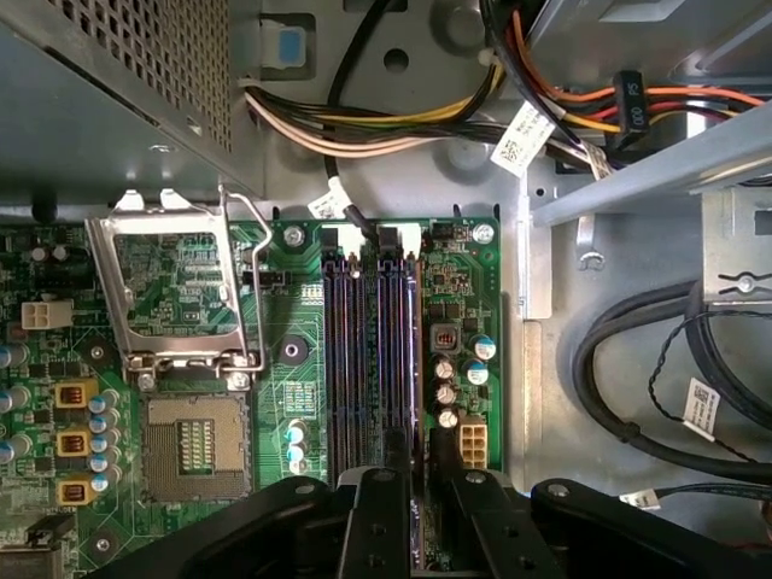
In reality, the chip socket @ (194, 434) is 40 mm wide.
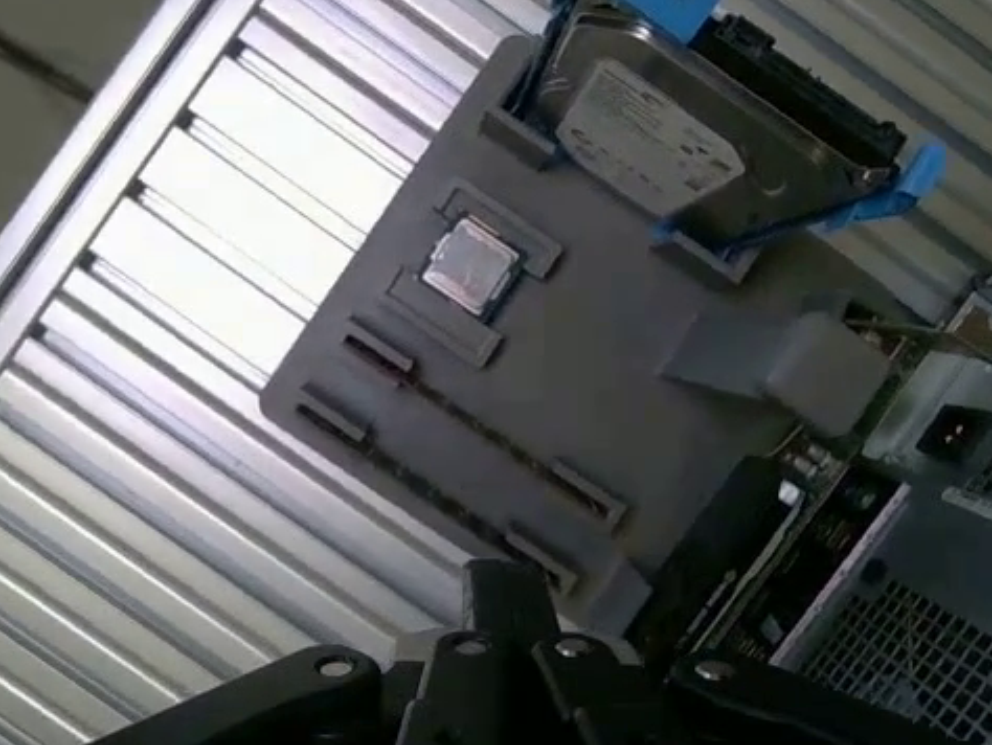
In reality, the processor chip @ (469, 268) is 35 mm wide.
